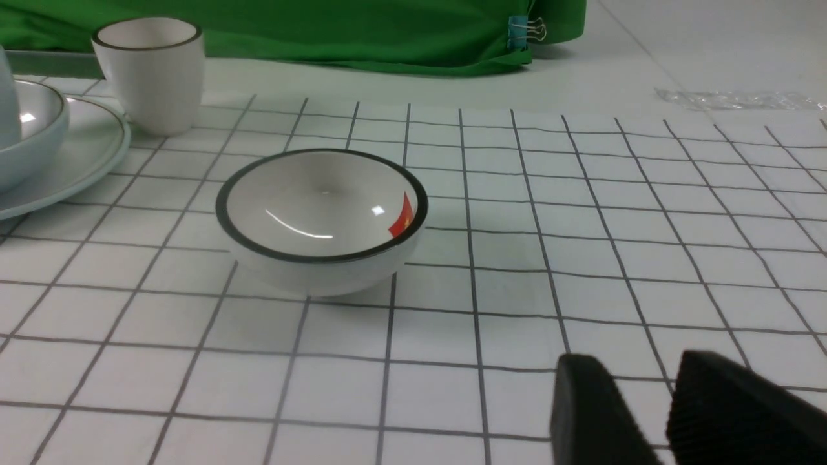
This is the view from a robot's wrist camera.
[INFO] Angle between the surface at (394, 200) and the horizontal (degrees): 69
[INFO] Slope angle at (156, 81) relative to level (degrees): 82
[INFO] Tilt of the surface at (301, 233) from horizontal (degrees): 17
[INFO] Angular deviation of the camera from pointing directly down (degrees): 54
